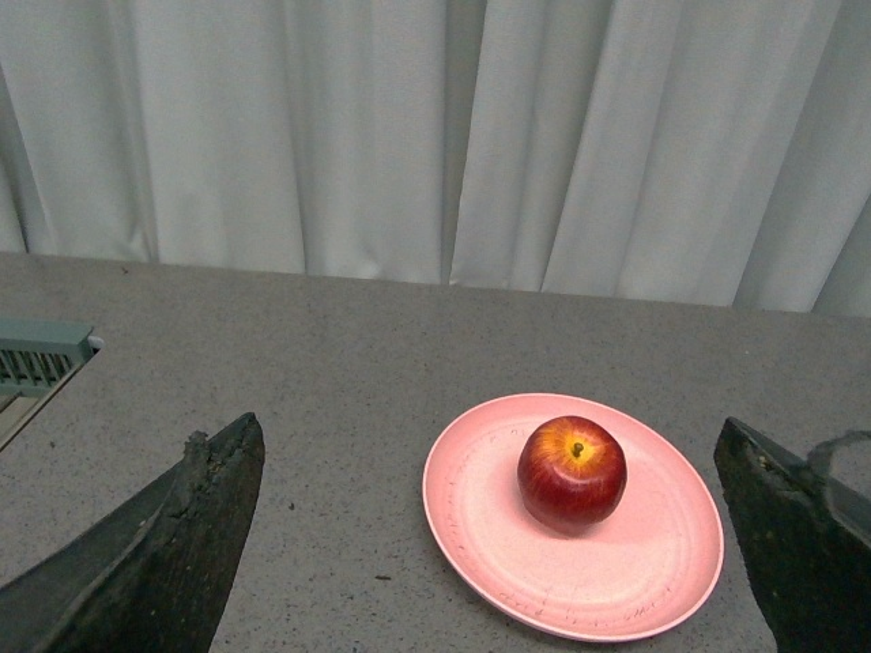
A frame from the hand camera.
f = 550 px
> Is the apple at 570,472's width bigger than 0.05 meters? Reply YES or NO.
YES
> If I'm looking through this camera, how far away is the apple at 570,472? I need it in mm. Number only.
379
